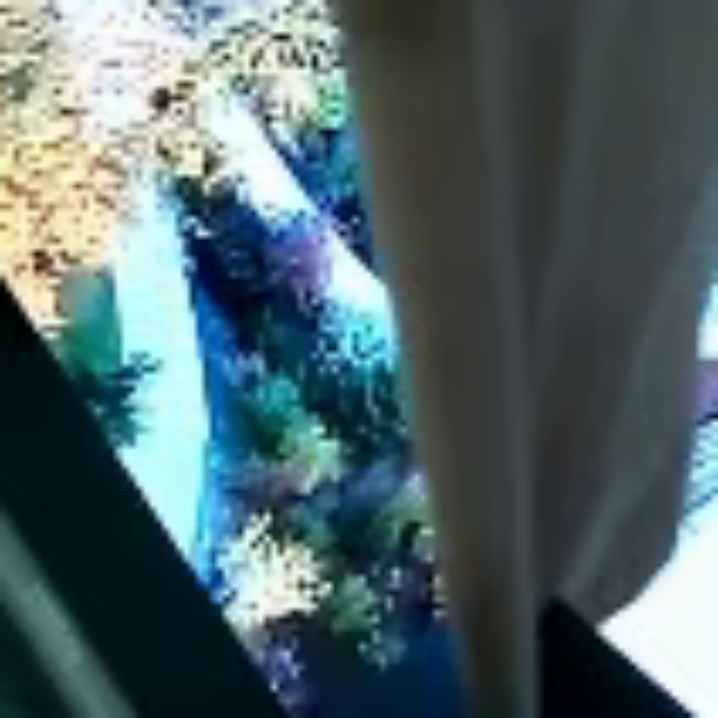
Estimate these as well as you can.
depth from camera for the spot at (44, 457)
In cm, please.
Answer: 37.7
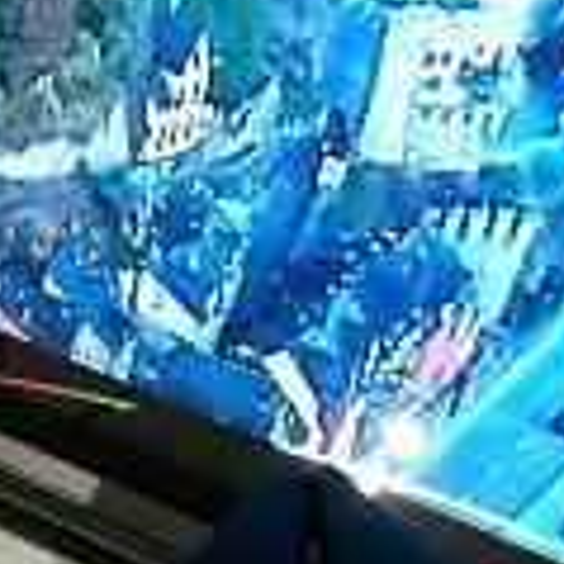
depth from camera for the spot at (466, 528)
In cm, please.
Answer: 24.8
